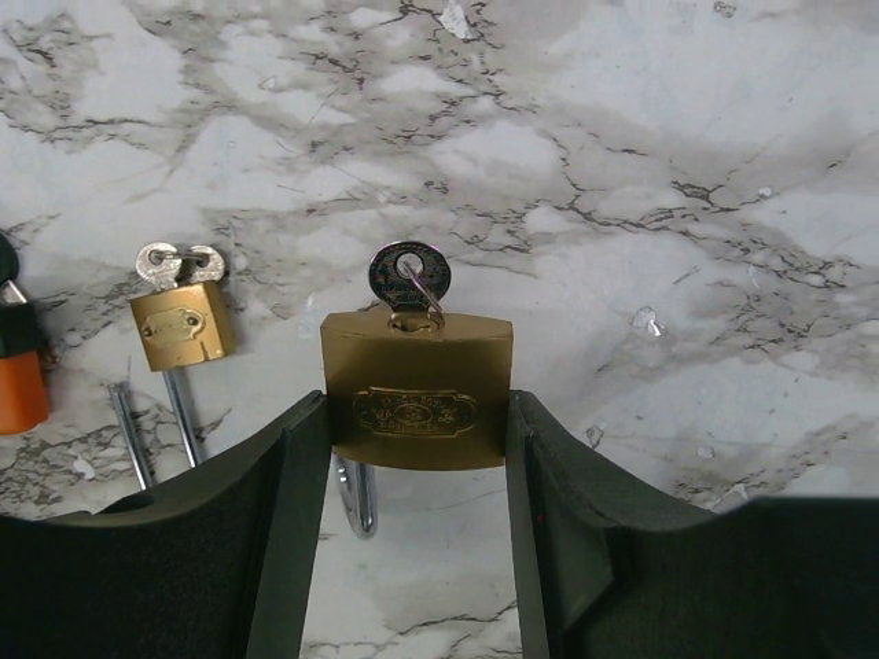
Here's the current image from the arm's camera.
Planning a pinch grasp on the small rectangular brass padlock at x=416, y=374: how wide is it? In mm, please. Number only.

47

